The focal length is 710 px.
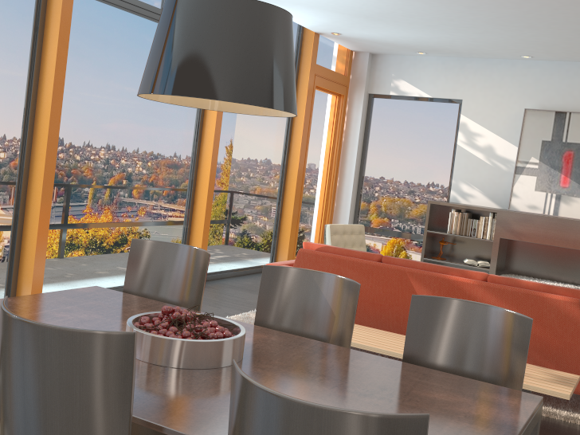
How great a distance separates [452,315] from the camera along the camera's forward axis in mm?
2860

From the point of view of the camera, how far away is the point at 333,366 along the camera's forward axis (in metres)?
2.61

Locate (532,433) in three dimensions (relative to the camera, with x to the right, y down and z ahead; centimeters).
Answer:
(86, 76, 251)

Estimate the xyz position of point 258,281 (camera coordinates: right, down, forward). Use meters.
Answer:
(-0.37, 0.75, 8.36)

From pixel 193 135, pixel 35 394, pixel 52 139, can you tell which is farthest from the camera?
pixel 193 135

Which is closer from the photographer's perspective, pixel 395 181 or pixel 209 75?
pixel 209 75

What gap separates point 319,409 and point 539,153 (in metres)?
8.19

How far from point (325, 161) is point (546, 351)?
590 centimetres

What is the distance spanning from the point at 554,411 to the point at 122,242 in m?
4.06

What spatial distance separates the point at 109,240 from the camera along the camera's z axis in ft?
21.6

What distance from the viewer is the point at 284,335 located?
298 centimetres

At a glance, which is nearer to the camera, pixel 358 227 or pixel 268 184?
pixel 358 227

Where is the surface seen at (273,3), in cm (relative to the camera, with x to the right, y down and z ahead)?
(-18, -235, 769)

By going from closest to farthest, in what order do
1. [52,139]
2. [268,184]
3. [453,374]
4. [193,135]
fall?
1. [453,374]
2. [52,139]
3. [193,135]
4. [268,184]

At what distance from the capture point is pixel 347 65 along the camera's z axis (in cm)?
1008

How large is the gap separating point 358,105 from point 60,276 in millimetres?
5458

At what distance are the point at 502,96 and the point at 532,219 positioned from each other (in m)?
1.84

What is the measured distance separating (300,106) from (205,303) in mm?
3405

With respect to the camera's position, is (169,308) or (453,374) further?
(453,374)

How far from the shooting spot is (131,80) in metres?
6.52

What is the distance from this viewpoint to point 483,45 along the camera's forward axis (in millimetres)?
8577

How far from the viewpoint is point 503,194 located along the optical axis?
934 centimetres

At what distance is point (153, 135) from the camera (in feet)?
22.6
